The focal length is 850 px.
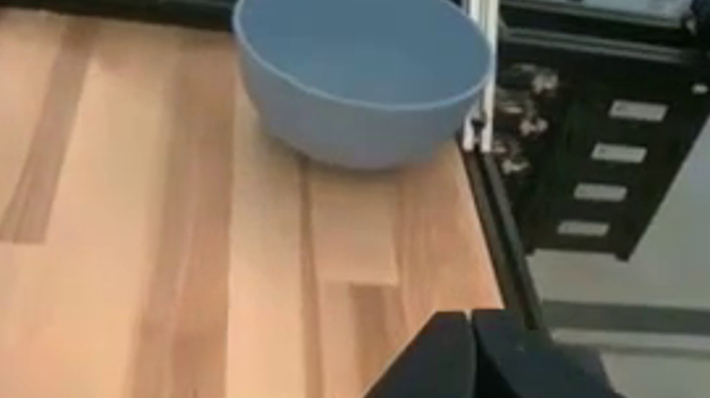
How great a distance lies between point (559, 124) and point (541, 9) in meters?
0.092

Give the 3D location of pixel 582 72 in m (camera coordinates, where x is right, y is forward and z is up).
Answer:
(0.174, 0.638, 0.097)

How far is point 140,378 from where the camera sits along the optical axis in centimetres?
37.4

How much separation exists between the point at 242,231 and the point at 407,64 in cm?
16.2

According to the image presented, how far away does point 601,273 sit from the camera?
1763 millimetres

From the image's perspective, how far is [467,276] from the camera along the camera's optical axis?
0.455 metres

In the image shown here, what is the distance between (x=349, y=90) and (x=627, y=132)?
0.826 ft

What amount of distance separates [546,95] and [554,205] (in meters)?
0.109

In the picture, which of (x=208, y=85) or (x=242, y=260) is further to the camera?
(x=208, y=85)

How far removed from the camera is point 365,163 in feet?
1.563

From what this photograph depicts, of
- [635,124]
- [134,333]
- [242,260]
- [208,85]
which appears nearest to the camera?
[134,333]

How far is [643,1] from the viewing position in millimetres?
2587

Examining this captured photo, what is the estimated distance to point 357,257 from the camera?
1.481 ft

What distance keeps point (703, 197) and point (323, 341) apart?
72.74 inches

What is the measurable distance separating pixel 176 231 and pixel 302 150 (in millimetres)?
86

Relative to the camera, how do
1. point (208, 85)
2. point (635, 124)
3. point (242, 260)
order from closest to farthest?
point (242, 260) < point (208, 85) < point (635, 124)

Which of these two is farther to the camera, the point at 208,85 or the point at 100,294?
the point at 208,85

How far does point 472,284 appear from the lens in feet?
1.484

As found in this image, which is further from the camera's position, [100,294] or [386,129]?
[386,129]

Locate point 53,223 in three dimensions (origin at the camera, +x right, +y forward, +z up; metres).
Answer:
(-0.150, 0.433, -0.013)

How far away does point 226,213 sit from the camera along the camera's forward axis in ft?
1.513

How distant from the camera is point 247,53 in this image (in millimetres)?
454

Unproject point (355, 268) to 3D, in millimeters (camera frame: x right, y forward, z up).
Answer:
(1, 446, -36)
